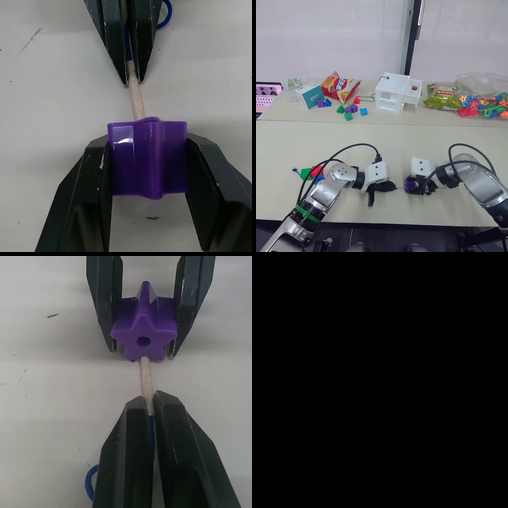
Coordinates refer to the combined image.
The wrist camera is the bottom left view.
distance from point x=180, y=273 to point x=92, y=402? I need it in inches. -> 3 inches
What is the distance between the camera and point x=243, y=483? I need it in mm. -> 84 millimeters
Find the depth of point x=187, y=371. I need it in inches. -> 5 inches
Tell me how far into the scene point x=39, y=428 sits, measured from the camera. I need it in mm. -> 102 millimeters
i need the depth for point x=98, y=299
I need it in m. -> 0.10 meters
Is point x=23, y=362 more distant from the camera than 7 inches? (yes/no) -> no
